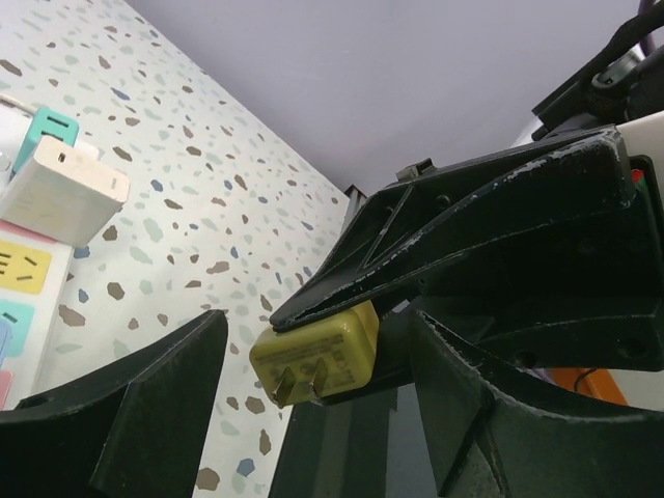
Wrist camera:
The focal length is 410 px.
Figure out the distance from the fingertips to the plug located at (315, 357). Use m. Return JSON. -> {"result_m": 0.015}
